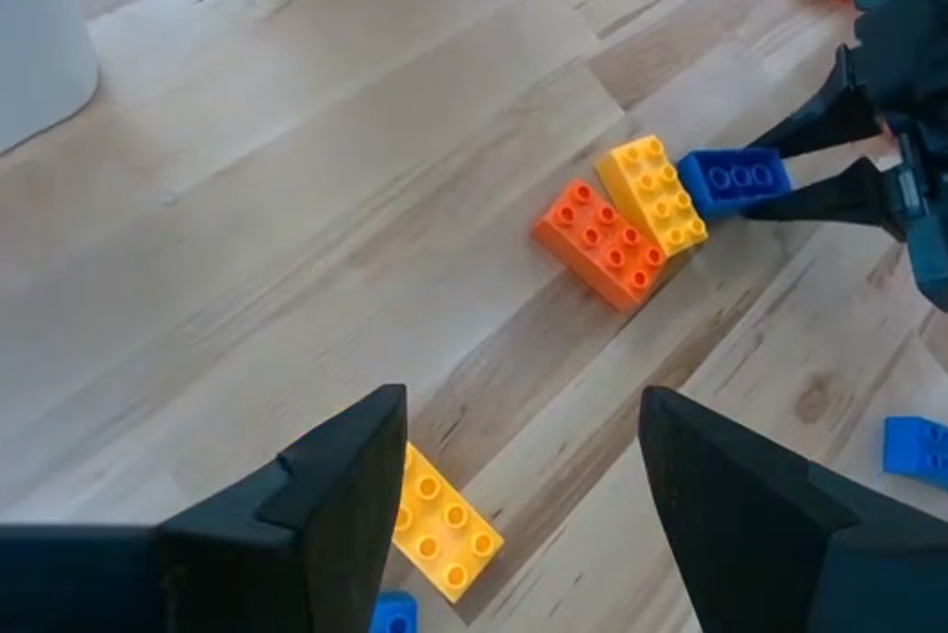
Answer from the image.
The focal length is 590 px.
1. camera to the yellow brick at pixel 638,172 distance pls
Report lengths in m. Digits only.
0.31
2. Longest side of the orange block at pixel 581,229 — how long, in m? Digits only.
0.06
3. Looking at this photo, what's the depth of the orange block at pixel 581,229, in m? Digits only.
0.29
